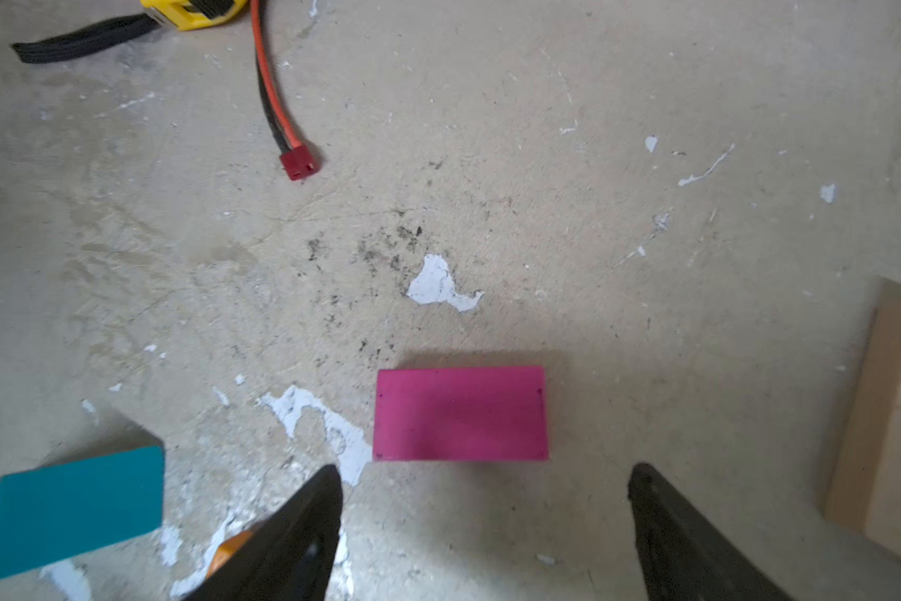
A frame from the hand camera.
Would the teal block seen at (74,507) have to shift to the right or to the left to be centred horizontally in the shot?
right

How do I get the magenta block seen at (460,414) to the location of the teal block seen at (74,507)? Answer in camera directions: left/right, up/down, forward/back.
left: 0.137 m, down: 0.031 m, forward: 0.001 m

